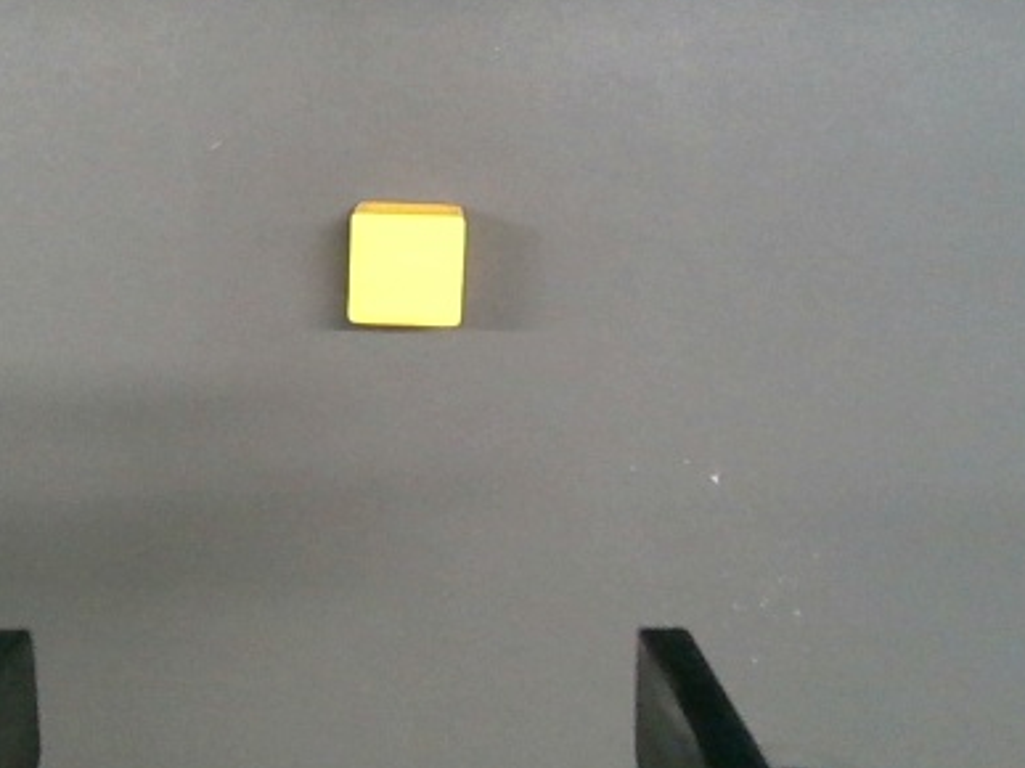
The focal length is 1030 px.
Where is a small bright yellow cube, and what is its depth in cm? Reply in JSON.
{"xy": [409, 244], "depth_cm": 45.7}
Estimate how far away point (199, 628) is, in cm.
54.5
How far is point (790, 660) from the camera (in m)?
0.537
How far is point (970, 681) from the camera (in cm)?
53.6
